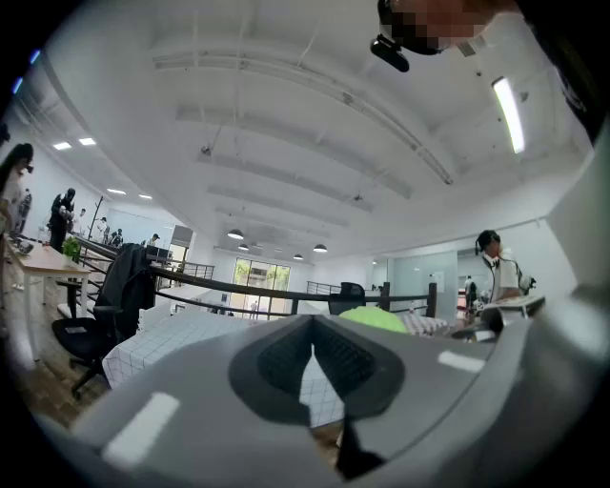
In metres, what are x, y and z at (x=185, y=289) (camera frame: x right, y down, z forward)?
(-3.866, 1.419, 3.637)

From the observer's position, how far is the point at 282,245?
22.281ft

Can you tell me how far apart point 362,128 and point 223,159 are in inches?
124.12

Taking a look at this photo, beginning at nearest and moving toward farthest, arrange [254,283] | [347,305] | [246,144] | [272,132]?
[347,305]
[272,132]
[246,144]
[254,283]

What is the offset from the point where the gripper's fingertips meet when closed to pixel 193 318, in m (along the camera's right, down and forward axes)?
(-0.811, 0.468, 0.674)

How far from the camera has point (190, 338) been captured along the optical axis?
55.5 cm

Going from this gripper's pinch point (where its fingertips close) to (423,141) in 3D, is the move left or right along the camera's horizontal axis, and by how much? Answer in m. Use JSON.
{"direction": "right", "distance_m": 1.811}

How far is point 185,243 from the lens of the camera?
4.243 m

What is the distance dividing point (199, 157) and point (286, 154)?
219.2 centimetres

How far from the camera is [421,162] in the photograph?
7.099 ft

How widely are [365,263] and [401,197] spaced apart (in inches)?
101.73

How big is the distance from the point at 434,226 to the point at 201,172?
6419mm

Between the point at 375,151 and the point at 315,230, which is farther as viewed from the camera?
the point at 315,230

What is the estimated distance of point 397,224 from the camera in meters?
3.895

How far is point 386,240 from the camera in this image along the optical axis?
4158mm

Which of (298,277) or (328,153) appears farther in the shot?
(298,277)

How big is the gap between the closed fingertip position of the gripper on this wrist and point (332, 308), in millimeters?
1317

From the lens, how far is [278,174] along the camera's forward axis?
11.358 feet

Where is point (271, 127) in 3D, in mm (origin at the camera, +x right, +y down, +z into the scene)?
(-653, -2097, 2110)

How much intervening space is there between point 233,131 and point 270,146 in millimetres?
781

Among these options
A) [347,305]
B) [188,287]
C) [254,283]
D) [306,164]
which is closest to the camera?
[347,305]

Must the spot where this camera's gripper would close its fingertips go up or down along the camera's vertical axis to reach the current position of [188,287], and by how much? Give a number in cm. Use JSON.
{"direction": "down", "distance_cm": 135.1}

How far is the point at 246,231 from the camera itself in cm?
611.6

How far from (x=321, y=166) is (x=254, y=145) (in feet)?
4.996

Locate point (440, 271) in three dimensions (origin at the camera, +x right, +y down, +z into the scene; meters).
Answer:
(4.760, 0.957, 4.028)

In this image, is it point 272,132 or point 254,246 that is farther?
point 254,246

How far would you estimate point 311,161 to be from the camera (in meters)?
2.936
